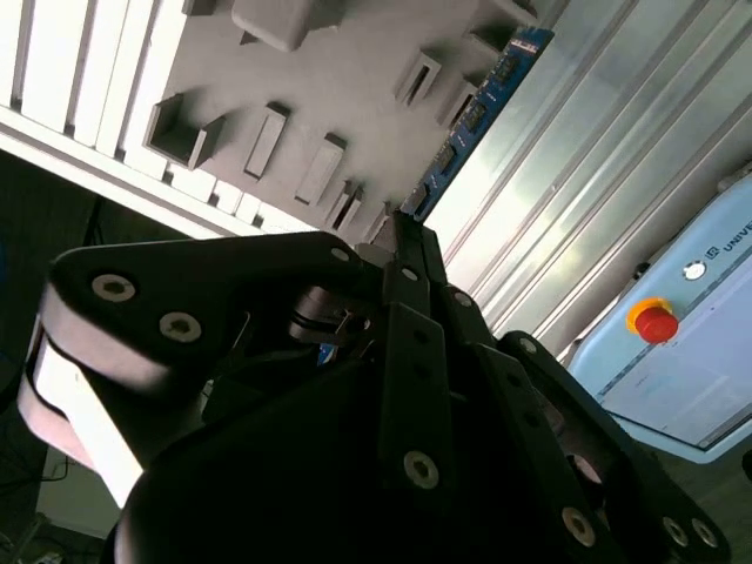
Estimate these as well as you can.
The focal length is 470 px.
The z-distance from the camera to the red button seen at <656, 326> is 14.4 inches.
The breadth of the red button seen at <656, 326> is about 1.1 inches.
